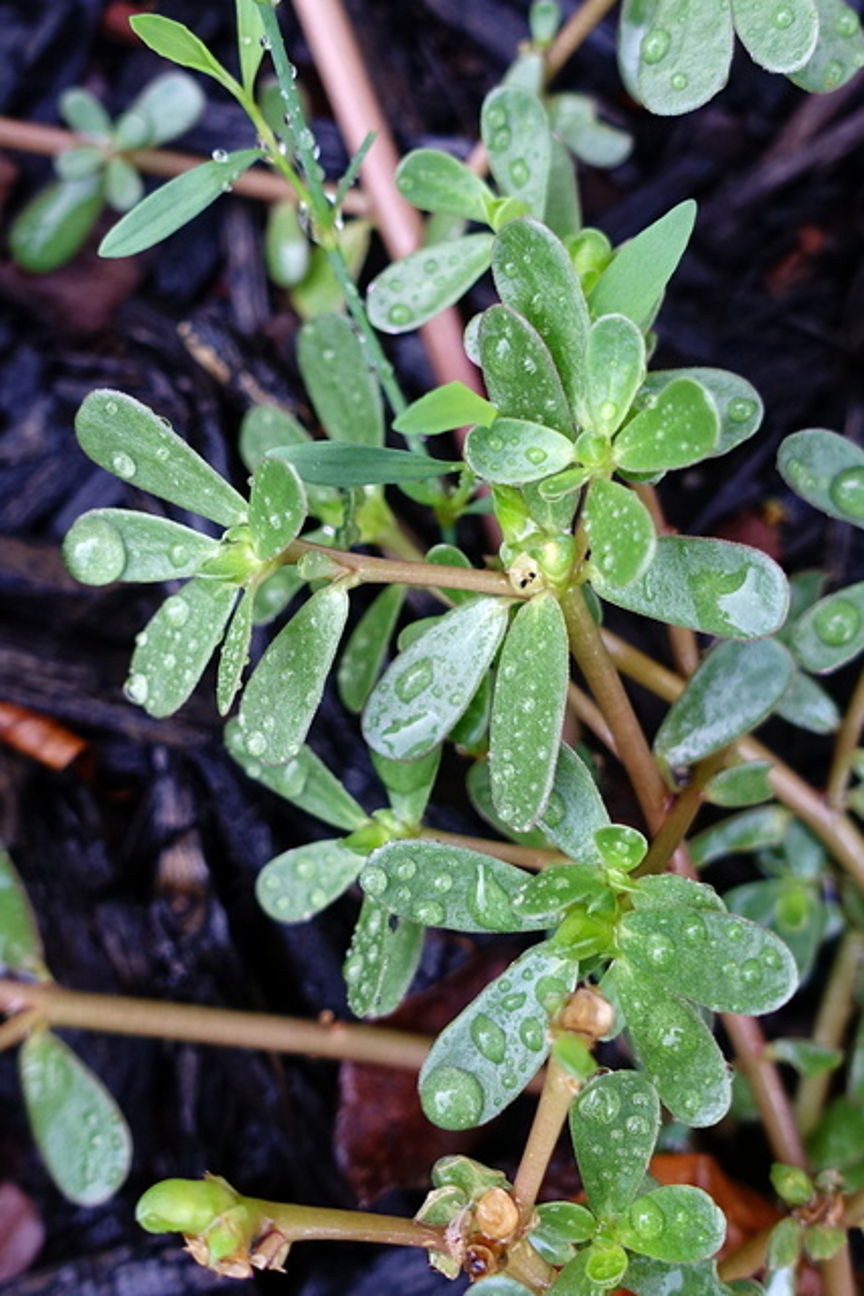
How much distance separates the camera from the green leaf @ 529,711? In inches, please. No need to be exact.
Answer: 7 in
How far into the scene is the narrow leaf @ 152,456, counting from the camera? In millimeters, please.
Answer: 179 mm
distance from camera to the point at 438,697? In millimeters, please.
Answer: 180 mm
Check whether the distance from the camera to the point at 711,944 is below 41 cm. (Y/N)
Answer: Y
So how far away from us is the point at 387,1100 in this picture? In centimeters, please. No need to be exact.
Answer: 24 cm
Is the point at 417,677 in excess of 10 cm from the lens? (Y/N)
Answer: Y
